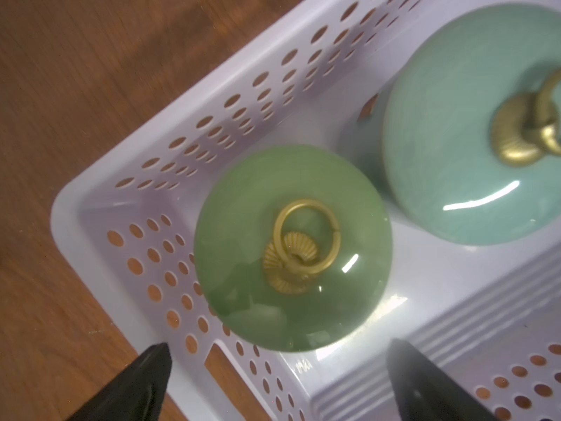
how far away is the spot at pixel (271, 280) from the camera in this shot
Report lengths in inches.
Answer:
about 3.5 inches
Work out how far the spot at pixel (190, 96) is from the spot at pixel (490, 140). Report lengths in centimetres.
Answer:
about 11.1 centimetres
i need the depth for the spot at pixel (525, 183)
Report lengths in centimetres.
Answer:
about 8.4 centimetres
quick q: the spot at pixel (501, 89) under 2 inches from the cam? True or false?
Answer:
false
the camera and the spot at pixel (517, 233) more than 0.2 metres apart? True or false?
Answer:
false
